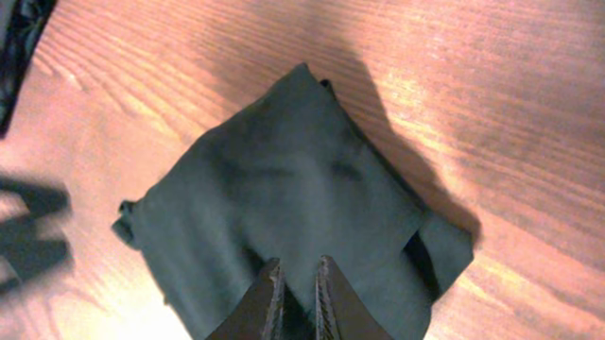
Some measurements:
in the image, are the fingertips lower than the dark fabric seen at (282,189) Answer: Yes.
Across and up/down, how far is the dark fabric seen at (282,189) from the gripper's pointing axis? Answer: 0.5 inches to the left / 0.9 inches down.
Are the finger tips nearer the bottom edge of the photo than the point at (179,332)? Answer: No.
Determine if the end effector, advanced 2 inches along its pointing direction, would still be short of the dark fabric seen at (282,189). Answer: Yes.
